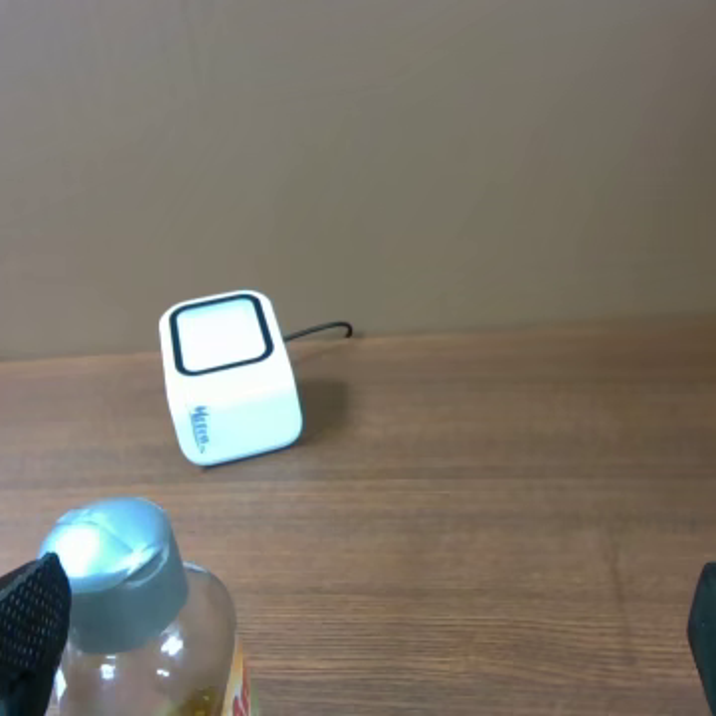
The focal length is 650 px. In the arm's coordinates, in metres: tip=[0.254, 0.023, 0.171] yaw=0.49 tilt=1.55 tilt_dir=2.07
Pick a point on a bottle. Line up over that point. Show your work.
Bottle: at (154, 657)
Where the gripper would land: below the image
Error right in the image ~ -0.060 m
Error up in the image ~ 0.036 m
Image right, in the arm's axes = (cos(yaw), sin(yaw)) = (cos(0.49), sin(0.49)) = (0.882, 0.471)
Image up, in the arm's axes = (-sin(yaw), cos(yaw)) = (-0.471, 0.882)
Move = error right * image right + error up * image up = -0.060 * (0.882, 0.471) + 0.036 * (-0.471, 0.882) = (-0.070, 0.003) m
Target = tip + move = (0.254, 0.023) + (-0.070, 0.003) = (0.184, 0.026) m
Distance to move = sqrt((-0.070)**2 + 0.003**2) = 0.070 m
Lined up to begin with (within 0.02 m)? 0.070 >= 0.02, so no
